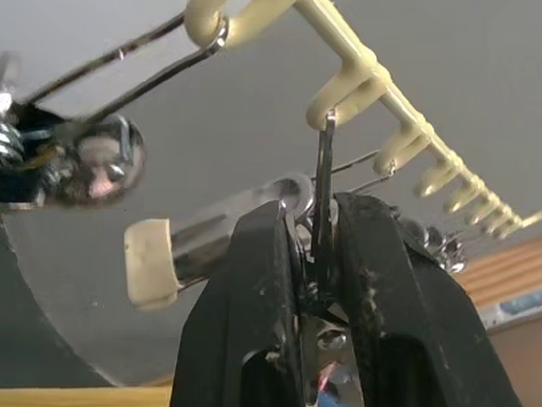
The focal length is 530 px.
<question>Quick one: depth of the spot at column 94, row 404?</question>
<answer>34.3 cm or so.</answer>
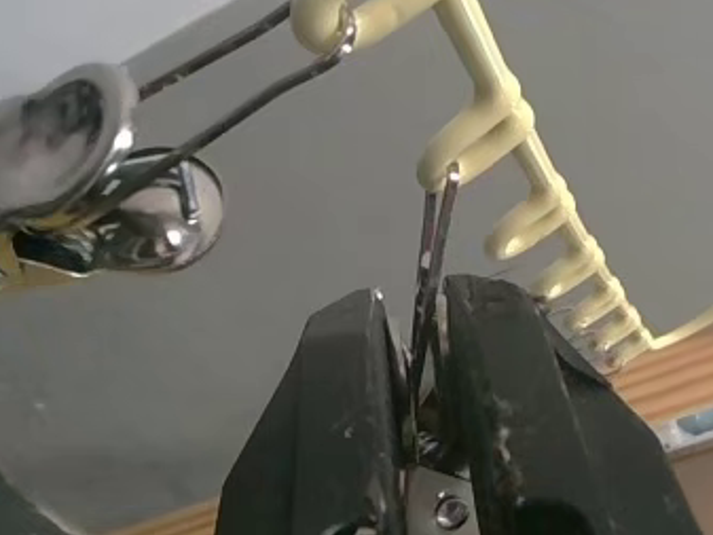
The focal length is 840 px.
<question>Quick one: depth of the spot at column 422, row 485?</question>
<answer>9.2 cm or so.</answer>
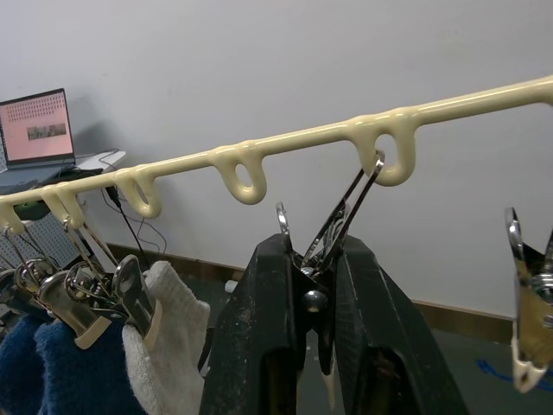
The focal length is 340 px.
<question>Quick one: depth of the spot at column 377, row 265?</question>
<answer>7.7 cm or so.</answer>
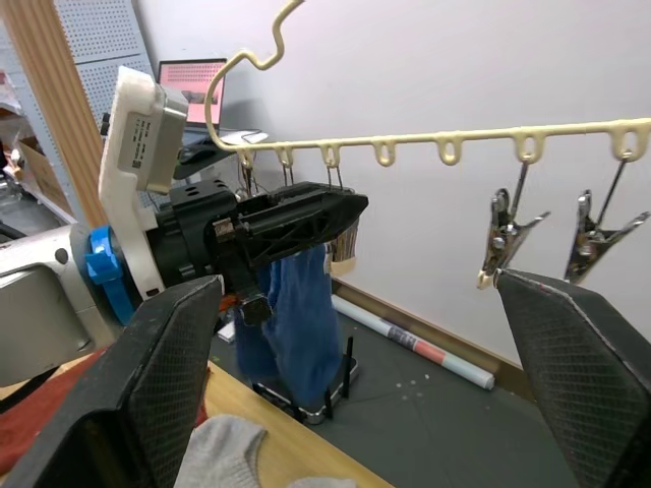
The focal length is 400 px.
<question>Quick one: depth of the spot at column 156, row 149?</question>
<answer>15.9 cm or so.</answer>
